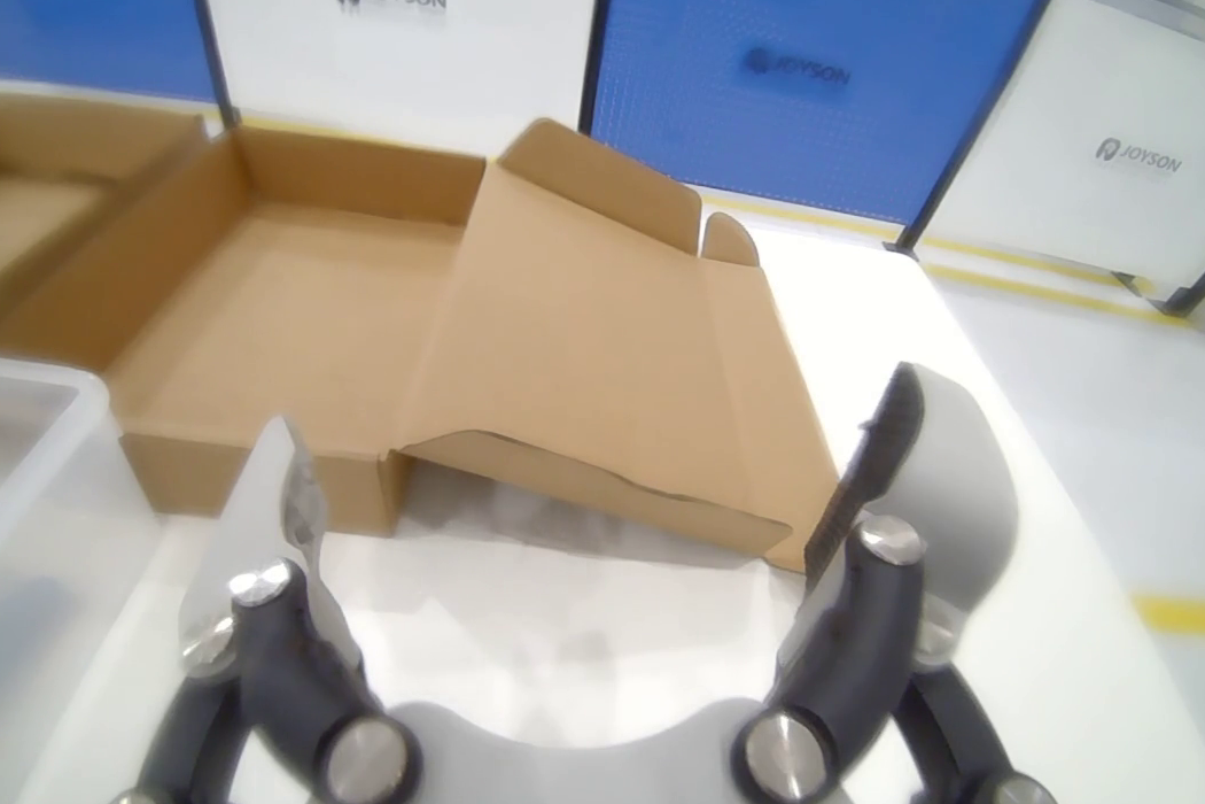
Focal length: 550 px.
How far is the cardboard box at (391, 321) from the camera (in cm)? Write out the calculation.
True span ≈ 49.1 cm
Opposite edges: (36, 291), (792, 355)
Apparent span = √((792 − 36)² + (355 − 291)²) = 759 px
Depth = focal length × true span / apparent span = 550 × 49.1 / 759 = 35.6 cm
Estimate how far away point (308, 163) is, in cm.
46.4
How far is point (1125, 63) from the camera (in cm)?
194.9
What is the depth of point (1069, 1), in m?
1.826
